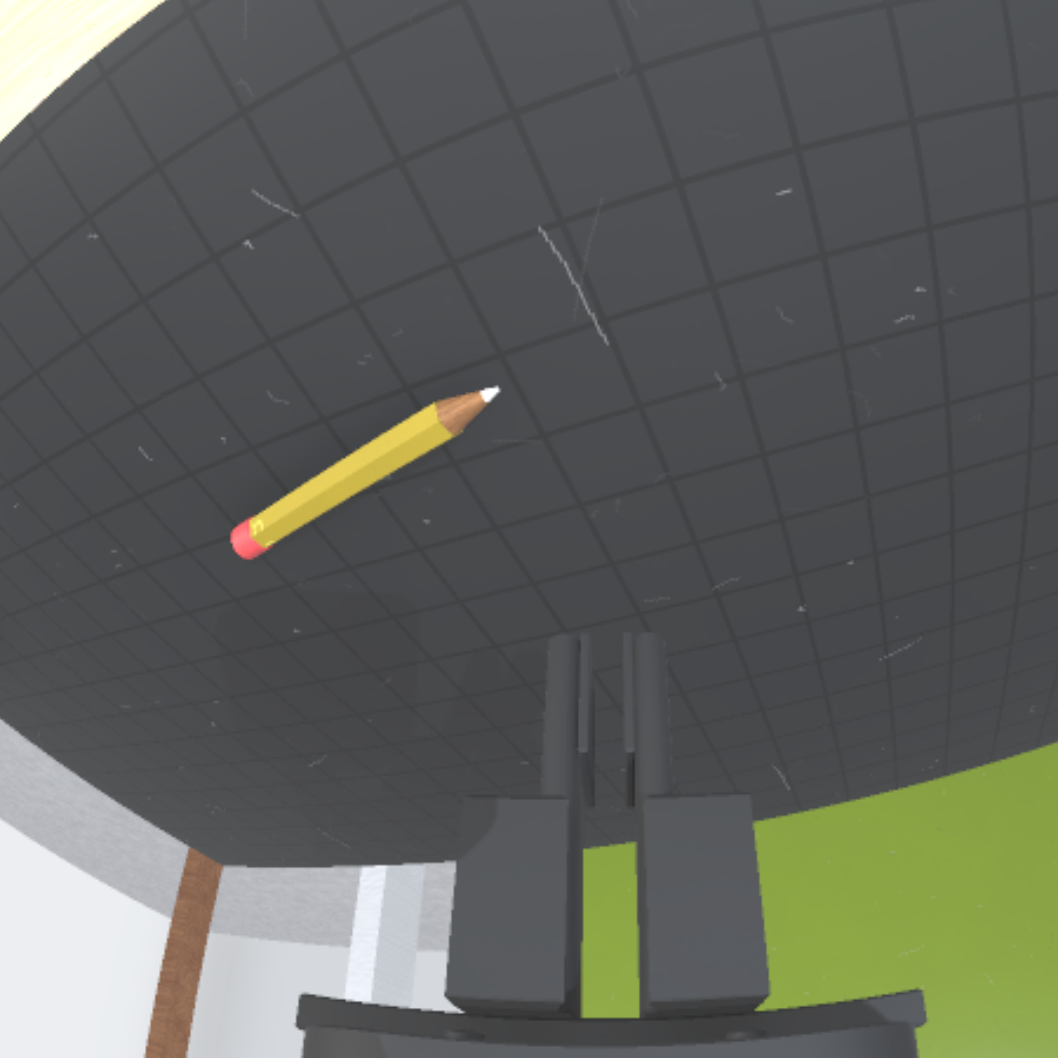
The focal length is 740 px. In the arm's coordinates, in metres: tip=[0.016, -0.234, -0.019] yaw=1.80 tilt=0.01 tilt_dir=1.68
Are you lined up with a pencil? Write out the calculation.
Pencil: pixel (360, 471)
Where the gripper would land: (604, 457)
Gap right in the image ≈ -0.059 m
Gap up in the image ≈ 0.007 m
Image right, in the arm's axes = (cos(yaw), sin(yaw)) = (cos(1.80), sin(1.80)) = (-0.227, 0.974)
Image up, in the arm's axes = (-sin(yaw), cos(yaw)) = (-0.974, -0.227)
Move = gap right × image right + gap up × image up = -0.059 × (-0.227, 0.974) + 0.007 × (-0.974, -0.227) = (0.007, -0.059) m
Target = tip + move = (0.016, -0.234) + (0.007, -0.059) = (0.023, -0.293) m
Length of the move = √(0.007² + (-0.059)²) = 0.059 m
Lined up (within 0.02 m)? 0.059 ≥ 0.02, so no
